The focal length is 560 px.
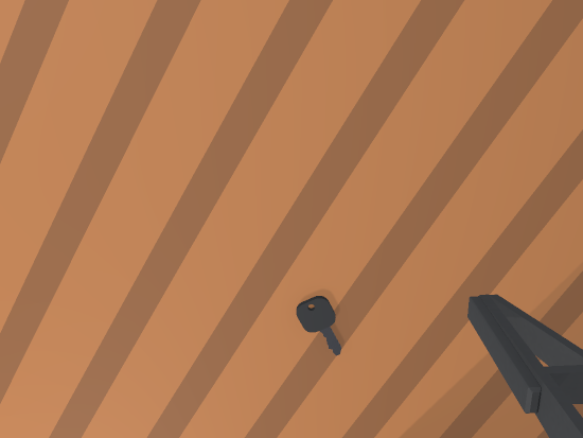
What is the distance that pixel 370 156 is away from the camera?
0.915 ft

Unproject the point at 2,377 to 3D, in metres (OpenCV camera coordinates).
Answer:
(-0.167, 0.091, 0.325)

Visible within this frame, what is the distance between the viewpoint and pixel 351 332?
0.317 m

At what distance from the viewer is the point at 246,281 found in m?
0.304

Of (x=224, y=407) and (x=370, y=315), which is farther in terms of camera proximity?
(x=224, y=407)

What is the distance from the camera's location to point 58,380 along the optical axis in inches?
12.86

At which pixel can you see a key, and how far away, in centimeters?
(319,319), 31.0 centimeters

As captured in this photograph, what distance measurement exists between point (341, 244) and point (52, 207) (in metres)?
0.151

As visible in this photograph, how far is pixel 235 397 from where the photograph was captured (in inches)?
13.10

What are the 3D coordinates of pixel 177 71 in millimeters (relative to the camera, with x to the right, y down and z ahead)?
(-54, -69, 262)

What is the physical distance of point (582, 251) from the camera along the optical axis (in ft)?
0.984

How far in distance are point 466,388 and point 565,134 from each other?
155 mm

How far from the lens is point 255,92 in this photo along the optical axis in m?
0.266

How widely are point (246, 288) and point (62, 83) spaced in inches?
5.48

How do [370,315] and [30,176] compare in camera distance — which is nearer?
[30,176]

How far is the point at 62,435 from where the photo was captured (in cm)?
34.2

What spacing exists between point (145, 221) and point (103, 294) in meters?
0.051
